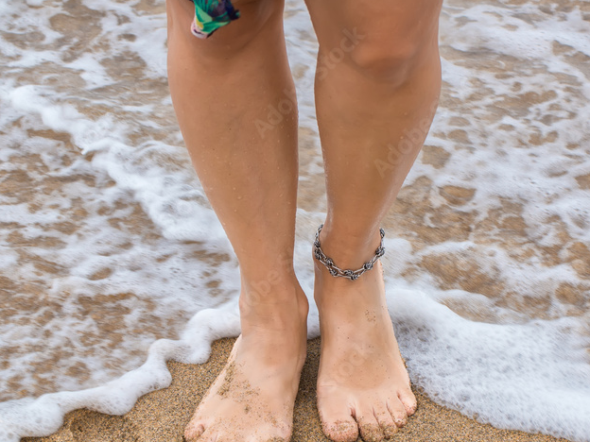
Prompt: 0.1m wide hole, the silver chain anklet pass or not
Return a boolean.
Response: True

